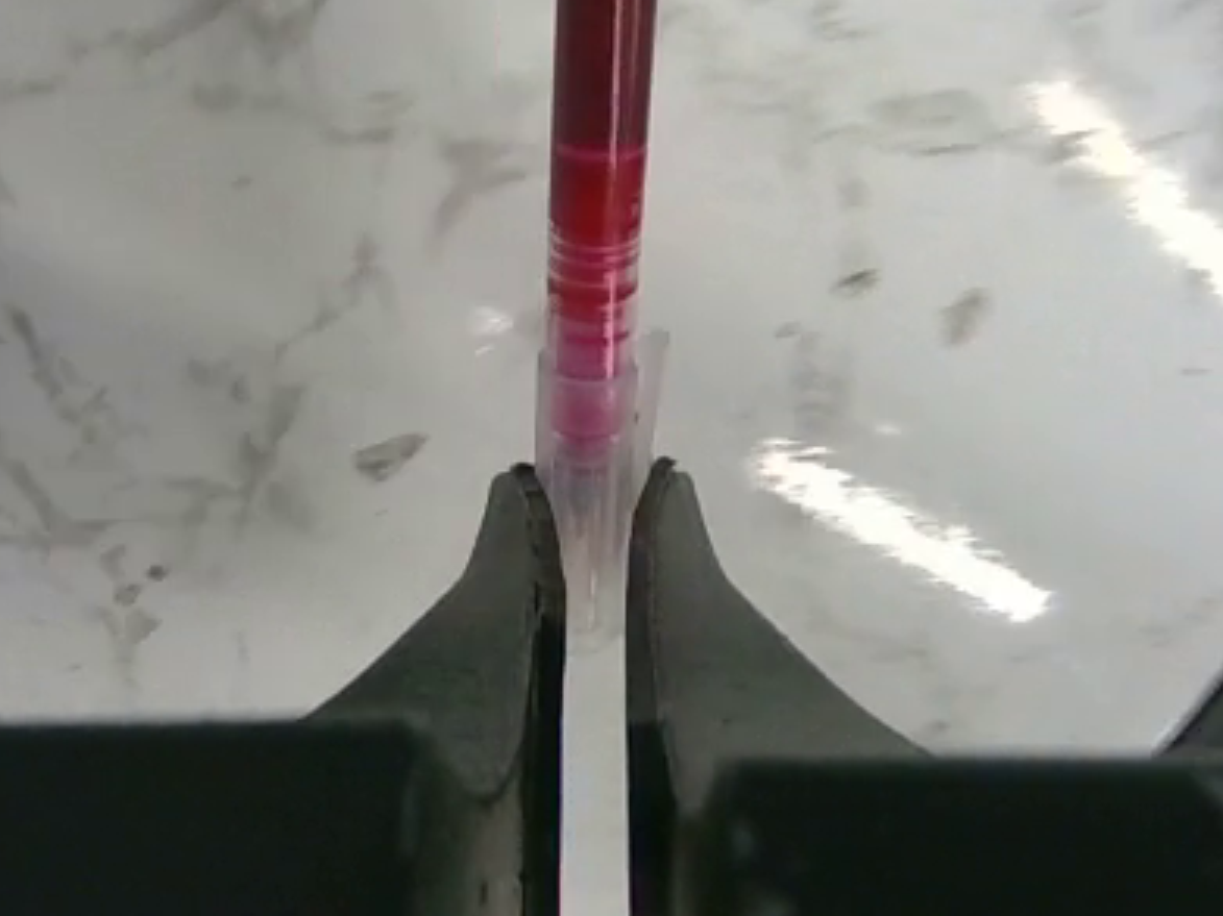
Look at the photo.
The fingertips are 47mm off the table.
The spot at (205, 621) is 0mm above the table.
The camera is 166mm above the table.
